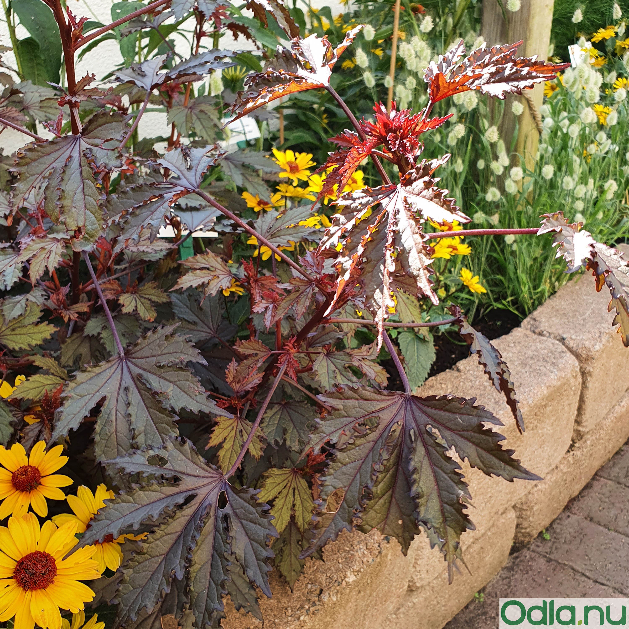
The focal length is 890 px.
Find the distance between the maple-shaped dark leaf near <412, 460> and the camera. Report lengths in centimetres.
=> 55.0 cm
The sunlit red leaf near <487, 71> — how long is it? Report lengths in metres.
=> 0.086 m
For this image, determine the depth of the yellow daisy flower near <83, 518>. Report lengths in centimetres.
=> 62.2 cm
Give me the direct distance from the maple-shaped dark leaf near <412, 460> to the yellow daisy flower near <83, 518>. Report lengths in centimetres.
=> 23.9 cm
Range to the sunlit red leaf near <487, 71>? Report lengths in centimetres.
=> 52.5 cm
